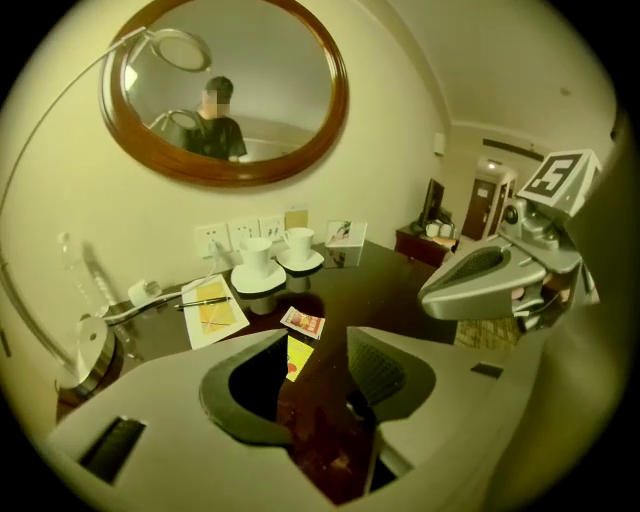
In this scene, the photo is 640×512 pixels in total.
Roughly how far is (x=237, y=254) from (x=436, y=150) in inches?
97.99

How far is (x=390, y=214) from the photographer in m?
1.04

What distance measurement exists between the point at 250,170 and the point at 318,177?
0.26m

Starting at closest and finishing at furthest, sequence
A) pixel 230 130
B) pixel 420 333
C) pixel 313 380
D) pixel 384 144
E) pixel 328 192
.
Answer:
1. pixel 313 380
2. pixel 420 333
3. pixel 230 130
4. pixel 328 192
5. pixel 384 144

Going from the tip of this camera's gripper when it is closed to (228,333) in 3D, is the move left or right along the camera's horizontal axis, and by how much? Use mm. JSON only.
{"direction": "left", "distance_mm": 172}

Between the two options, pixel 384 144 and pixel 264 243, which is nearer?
pixel 264 243

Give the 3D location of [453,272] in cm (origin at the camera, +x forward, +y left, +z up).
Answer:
(11.1, -12.6, -1.9)

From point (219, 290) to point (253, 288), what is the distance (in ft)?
0.29

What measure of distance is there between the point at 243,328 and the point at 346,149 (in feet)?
2.35

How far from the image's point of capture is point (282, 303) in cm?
32.4

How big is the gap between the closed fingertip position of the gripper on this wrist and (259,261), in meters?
0.28

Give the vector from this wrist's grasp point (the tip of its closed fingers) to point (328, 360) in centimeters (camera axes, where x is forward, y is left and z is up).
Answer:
(10.6, -1.1, -12.5)

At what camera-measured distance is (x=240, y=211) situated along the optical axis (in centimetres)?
40.3

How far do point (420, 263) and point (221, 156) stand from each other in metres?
0.75

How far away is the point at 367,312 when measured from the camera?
31.4 centimetres

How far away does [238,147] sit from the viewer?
32.3 cm

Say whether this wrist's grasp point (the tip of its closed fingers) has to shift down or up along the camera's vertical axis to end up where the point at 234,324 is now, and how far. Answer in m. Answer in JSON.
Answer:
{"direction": "down", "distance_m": 0.089}

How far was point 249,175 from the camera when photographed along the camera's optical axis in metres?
0.36

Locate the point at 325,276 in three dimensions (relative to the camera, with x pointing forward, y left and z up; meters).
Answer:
(0.431, -0.025, -0.071)

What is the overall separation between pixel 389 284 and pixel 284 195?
1.412 ft

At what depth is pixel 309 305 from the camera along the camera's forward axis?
326 millimetres

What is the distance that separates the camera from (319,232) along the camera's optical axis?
63.9cm

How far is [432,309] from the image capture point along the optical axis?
0.10 metres

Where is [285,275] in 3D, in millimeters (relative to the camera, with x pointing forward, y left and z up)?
(404, 85, -65)

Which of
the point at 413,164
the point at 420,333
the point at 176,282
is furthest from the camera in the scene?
the point at 413,164

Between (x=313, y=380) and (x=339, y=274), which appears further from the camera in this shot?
(x=339, y=274)

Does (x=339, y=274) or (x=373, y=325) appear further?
(x=339, y=274)
